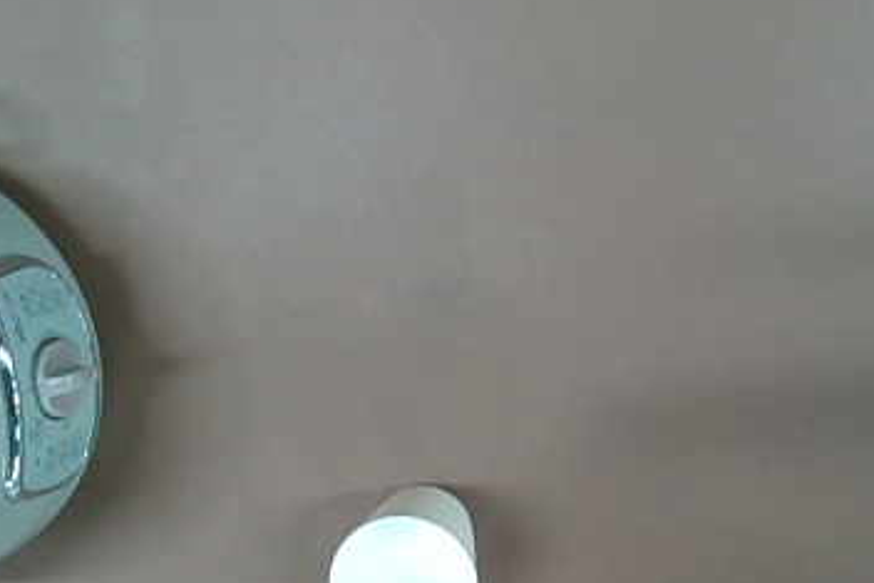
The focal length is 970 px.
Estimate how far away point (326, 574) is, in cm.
58.4
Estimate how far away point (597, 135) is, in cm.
52.5
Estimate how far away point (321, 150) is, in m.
0.54
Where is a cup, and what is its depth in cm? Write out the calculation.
Position in the image: (405, 571)
Edges: (328, 570), (477, 570)
Size in pixels = 477 - 328 = 149 px
Actual size ≈ 7.7 cm
Distance from the camera = focal length · actual size / size in pixels = 970 · 7.7 / 149 = 50.1 cm
